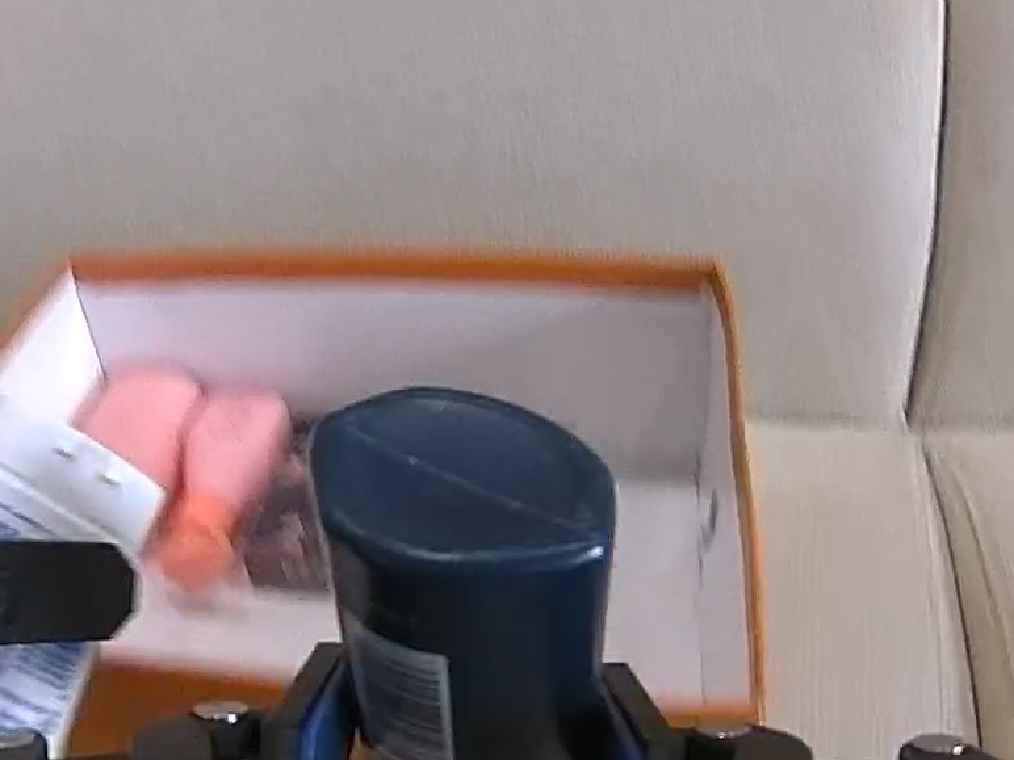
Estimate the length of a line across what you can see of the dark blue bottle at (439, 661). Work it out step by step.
Physical size ≈ 2.9 cm
Endpoints: (350, 680), (604, 629)
Apparent size = √((604 - 350)² + (680 - 629)²) = 259 px
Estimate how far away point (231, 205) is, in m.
0.52
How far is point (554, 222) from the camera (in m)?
0.49
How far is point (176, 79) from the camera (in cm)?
49.9
